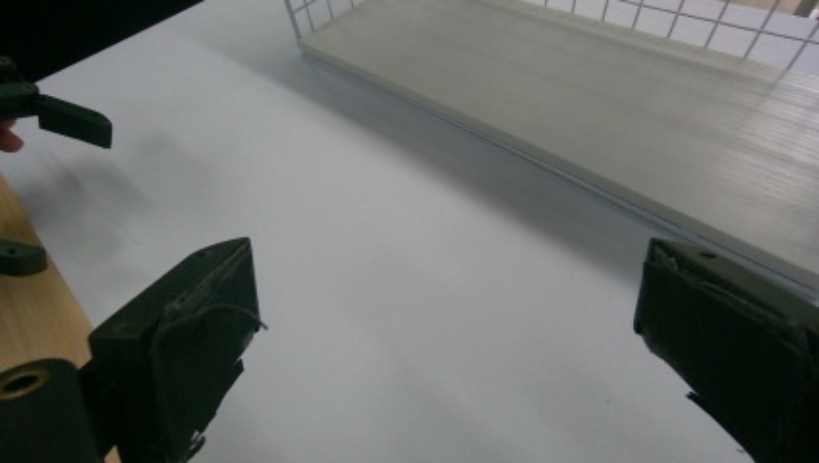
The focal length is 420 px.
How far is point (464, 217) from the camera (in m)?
0.25
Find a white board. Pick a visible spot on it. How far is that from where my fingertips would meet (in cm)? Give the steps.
Where the fingertips would meet: at (442, 255), depth ≈ 11.2 cm
White board: at (445, 319), depth ≈ 21.3 cm
Forward = object depth - fingertip depth = 21.3 - 11.2 = 10.1 cm
Right of the fingertips ≈ 1.0 cm
Down from the fingertips ≈ 3.8 cm
Straight-line distance = sqrt(forward^2 + right^2 + down^2) = sqrt(10.1^2 + 1.0^2 + 3.8^2) = 10.8 cm
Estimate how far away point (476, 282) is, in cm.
22.3
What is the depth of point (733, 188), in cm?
21.9
